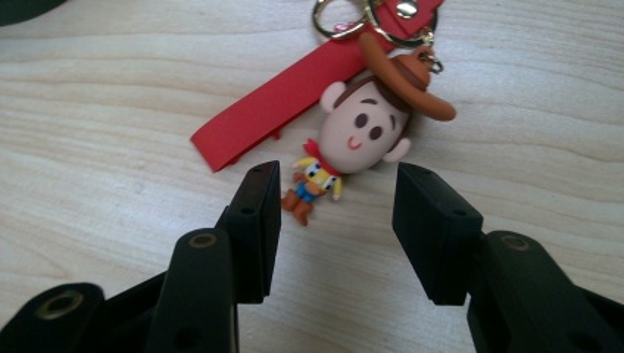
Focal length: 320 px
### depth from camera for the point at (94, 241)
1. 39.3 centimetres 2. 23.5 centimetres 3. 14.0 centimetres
3. 14.0 centimetres

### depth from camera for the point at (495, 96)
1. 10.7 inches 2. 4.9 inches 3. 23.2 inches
2. 4.9 inches

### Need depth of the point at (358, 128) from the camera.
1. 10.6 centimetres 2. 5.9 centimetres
1. 10.6 centimetres

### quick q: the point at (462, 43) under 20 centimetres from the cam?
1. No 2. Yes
2. Yes

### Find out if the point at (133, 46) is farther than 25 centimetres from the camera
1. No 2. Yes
1. No

